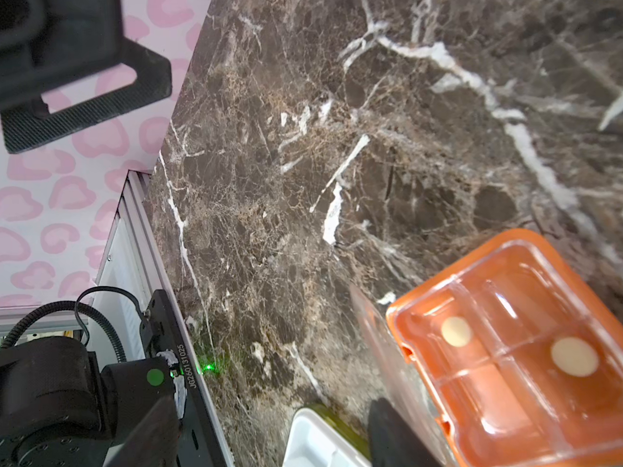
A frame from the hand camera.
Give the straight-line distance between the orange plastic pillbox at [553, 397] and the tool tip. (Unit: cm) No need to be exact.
9
